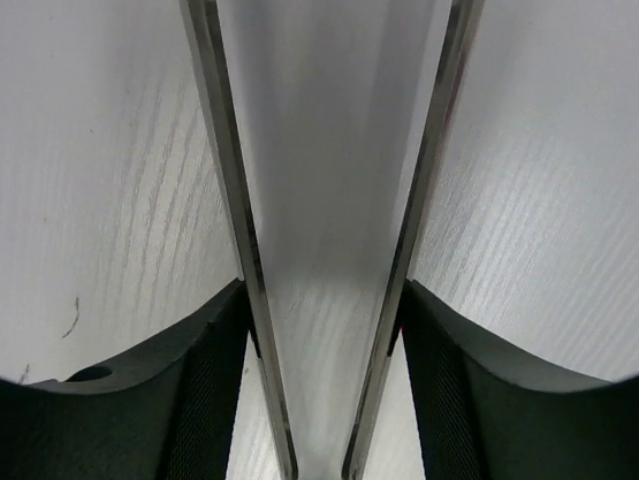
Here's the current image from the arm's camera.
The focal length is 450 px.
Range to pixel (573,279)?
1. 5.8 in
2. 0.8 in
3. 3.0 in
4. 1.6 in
1
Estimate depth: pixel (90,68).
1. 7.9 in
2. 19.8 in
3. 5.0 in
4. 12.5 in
3
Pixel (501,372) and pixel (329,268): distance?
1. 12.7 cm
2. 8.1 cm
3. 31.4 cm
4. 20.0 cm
2
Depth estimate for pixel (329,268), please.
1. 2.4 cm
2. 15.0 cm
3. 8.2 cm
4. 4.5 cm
2
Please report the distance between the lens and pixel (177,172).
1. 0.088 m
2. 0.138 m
2
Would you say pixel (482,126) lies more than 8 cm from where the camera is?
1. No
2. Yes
2
